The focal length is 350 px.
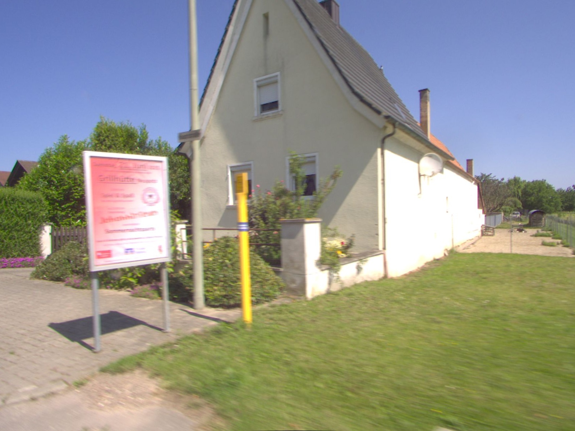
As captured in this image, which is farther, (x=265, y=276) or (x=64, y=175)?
(x=64, y=175)

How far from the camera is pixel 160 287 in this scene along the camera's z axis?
21.7ft

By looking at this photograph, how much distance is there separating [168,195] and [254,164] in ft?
26.0

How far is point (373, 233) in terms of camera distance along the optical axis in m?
9.91

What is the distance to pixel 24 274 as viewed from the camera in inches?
373

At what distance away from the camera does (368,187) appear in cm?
998

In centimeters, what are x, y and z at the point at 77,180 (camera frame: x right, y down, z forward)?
(-868, -140, 1479)

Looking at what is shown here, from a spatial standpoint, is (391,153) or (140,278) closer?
(140,278)

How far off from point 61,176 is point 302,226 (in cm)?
1260

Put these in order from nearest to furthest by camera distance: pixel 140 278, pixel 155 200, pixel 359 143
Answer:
pixel 155 200, pixel 140 278, pixel 359 143

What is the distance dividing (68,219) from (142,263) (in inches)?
503

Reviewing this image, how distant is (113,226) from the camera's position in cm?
409

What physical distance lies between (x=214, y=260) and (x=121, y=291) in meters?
2.31

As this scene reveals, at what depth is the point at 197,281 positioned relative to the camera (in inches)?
220

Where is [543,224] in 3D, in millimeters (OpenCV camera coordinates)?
(33402, 1117, 45338)

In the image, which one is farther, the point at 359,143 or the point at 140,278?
the point at 359,143

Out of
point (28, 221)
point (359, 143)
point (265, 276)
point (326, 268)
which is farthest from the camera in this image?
point (28, 221)

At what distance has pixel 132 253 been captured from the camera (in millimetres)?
4216

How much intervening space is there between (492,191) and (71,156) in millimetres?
65446

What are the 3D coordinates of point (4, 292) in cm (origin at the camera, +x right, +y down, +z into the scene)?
(-575, 152, 726)

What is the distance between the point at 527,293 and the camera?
8.00 m

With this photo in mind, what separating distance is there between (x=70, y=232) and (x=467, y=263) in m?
15.1

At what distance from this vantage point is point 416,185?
12.9 m
